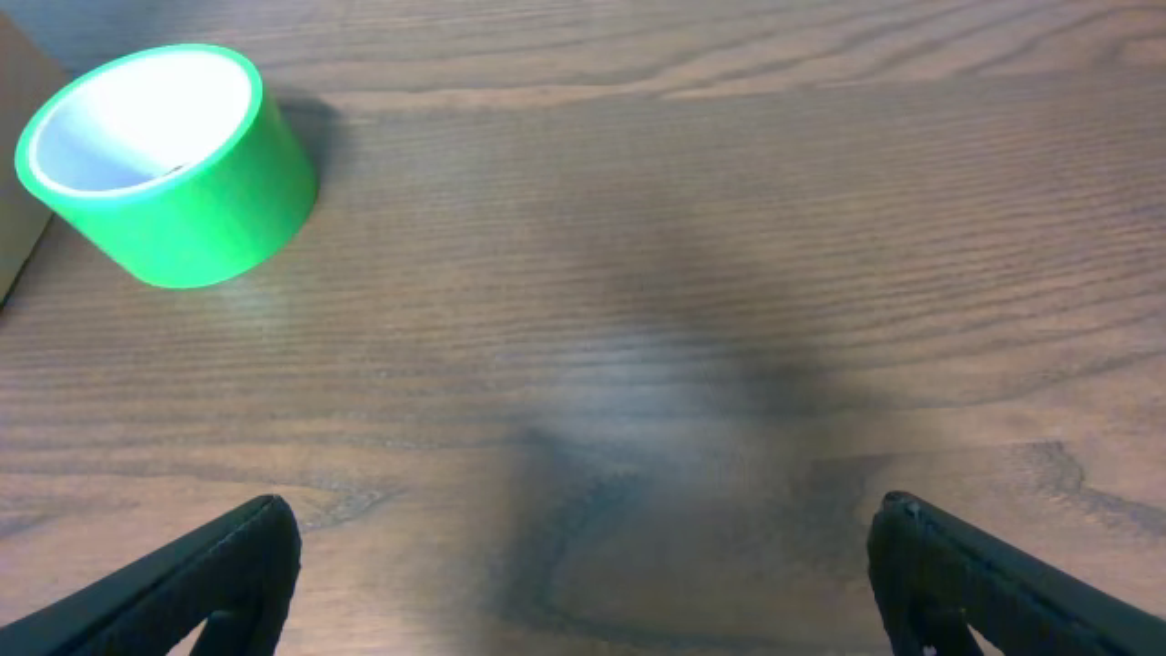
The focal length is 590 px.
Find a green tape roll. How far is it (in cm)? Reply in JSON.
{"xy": [159, 152], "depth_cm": 26.5}
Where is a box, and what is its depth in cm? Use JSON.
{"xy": [30, 73], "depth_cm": 25.8}
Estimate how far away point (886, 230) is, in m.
0.237
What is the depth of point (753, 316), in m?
0.219
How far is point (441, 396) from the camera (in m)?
0.208
